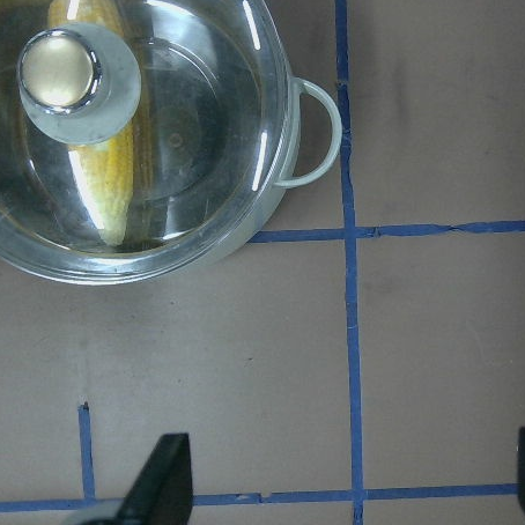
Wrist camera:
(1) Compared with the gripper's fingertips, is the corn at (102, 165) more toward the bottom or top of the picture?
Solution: top
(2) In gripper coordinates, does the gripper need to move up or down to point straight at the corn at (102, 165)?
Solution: up
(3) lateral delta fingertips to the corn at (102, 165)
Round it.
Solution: left by 0.16 meters
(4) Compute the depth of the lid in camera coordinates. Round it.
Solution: 0.30 meters
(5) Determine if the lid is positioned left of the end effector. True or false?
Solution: true
